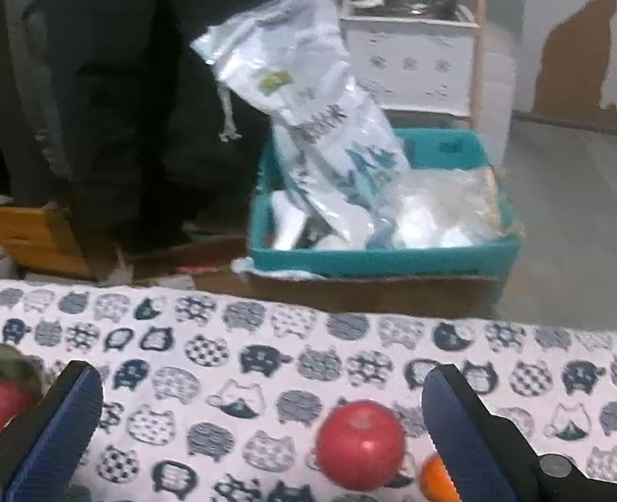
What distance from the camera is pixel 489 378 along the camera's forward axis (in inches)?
15.39

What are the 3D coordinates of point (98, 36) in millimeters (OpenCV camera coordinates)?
(-265, -279, 502)

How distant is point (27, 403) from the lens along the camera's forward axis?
34.2 cm

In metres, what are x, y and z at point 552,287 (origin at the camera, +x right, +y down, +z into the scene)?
(0.564, 0.083, 0.954)

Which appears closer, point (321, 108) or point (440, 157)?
point (321, 108)

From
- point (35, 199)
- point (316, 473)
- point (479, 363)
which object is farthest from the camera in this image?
point (35, 199)

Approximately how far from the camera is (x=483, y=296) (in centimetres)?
59.9

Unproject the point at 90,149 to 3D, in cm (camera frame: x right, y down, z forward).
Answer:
(-30.6, -14.6, 59.0)

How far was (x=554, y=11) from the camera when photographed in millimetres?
1239

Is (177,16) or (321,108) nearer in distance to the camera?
(177,16)

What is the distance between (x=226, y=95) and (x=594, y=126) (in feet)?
5.08

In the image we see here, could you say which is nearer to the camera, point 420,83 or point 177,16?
point 177,16

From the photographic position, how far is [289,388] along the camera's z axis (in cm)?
40.4

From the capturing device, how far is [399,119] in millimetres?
766

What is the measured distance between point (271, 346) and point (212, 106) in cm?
37.2

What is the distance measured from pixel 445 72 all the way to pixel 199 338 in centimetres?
56.5

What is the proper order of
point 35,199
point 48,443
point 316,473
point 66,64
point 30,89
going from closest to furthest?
point 48,443 < point 316,473 < point 66,64 < point 30,89 < point 35,199

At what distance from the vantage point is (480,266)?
1.844 ft

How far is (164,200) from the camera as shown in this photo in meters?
0.76

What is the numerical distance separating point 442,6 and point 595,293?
715mm

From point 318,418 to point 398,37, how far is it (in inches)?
22.61

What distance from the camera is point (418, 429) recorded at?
0.37m

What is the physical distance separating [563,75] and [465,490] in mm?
1713
